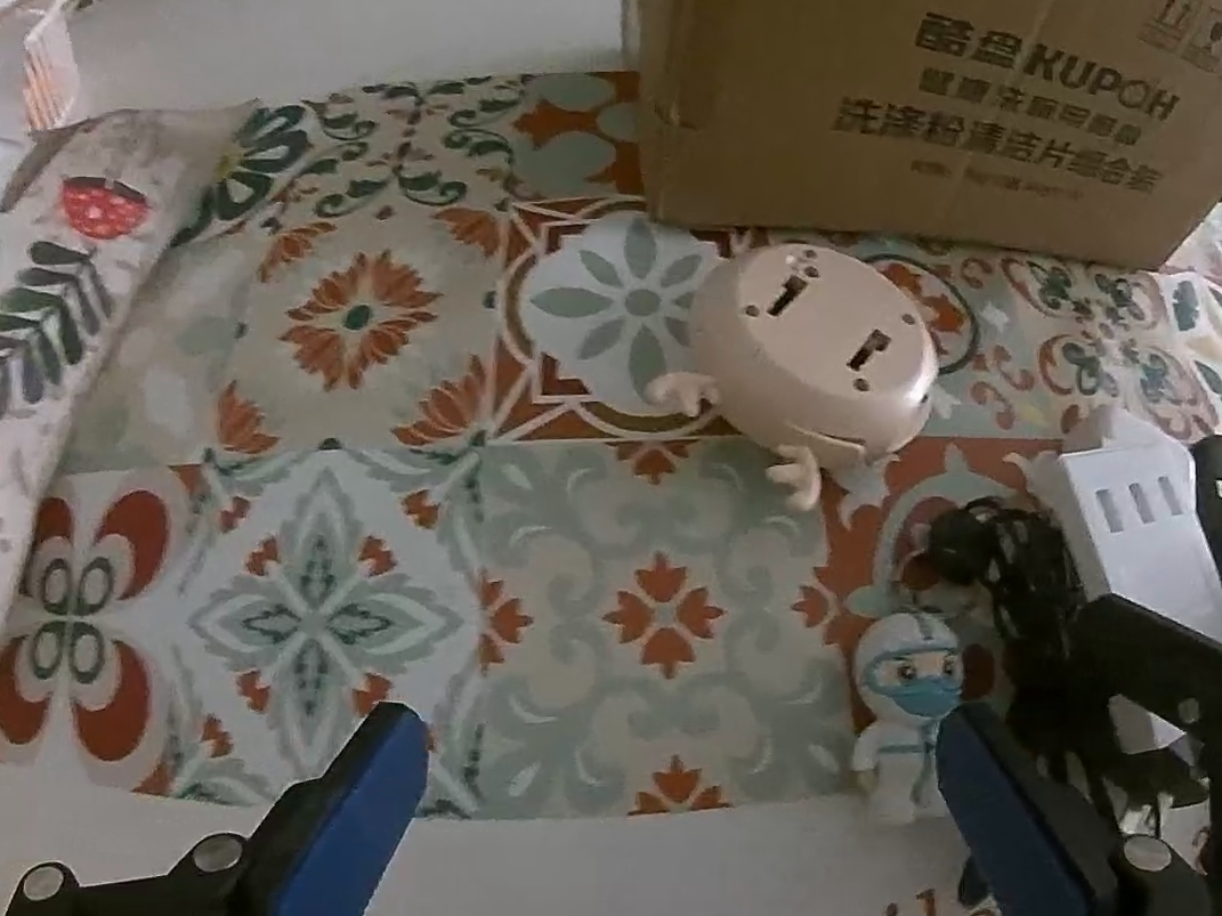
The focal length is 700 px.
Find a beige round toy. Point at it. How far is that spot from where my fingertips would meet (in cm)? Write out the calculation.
Where the fingertips would meet: pixel (680, 702), depth ~ 13.1 cm
Beige round toy: pixel (810, 356), depth ~ 16.7 cm
Forward = object depth - fingertip depth = 16.7 - 13.1 = 3.6 cm
Right of the fingertips ~ 3.2 cm
Down from the fingertips ~ -7.5 cm
Distance = sqrt(forward**2 + right**2 + down**2) = sqrt(3.6**2 + 3.2**2 + (-7.5)**2) = 8.9 cm
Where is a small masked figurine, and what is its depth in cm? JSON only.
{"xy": [907, 715], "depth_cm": 15.1}
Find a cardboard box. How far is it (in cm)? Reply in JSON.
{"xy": [930, 54], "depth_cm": 15.6}
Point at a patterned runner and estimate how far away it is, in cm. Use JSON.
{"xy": [417, 453], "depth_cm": 18.5}
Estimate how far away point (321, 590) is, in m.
0.168
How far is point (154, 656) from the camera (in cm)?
15.4
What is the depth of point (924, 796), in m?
0.151
